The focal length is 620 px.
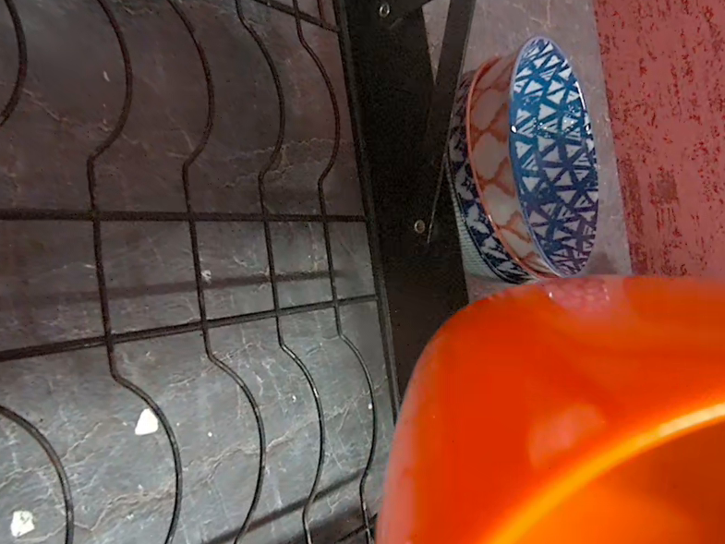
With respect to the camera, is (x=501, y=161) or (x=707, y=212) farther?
(x=707, y=212)

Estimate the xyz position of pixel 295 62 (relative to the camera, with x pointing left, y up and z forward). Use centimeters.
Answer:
(3.4, 9.8, 31.2)

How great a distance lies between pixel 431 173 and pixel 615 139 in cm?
57.8

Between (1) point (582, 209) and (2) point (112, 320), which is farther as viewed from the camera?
(1) point (582, 209)

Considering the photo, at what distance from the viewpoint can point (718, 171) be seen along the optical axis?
2.280 feet

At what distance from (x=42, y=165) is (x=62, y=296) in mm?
42

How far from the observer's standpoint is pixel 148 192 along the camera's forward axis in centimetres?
23.8

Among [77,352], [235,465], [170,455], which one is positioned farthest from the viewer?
[235,465]

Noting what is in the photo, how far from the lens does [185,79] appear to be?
0.853ft

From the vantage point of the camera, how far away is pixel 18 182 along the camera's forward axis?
203 mm

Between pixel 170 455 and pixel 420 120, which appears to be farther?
pixel 420 120

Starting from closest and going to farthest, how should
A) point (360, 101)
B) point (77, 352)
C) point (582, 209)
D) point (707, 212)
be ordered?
point (77, 352), point (360, 101), point (582, 209), point (707, 212)

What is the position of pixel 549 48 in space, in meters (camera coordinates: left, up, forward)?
(-0.098, 0.109, 0.325)

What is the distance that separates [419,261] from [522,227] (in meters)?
0.050

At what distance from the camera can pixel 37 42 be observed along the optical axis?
215mm

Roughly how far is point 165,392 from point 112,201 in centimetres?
6.8

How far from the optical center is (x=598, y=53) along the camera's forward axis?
713 mm

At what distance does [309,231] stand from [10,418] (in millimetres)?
152

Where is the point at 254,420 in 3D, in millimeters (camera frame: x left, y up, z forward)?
(45, -58, 261)

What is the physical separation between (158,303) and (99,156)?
5.4cm

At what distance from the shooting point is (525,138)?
1.230 feet

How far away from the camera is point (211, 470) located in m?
0.242

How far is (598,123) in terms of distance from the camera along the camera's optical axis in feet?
2.219
